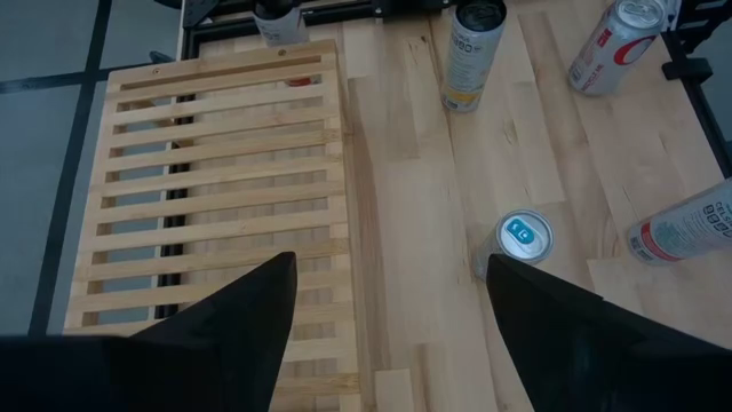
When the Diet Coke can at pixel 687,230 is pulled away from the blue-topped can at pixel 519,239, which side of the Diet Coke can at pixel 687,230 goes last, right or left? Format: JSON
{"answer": "left"}
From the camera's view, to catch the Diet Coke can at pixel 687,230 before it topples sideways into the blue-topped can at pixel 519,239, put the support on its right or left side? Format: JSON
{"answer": "left"}
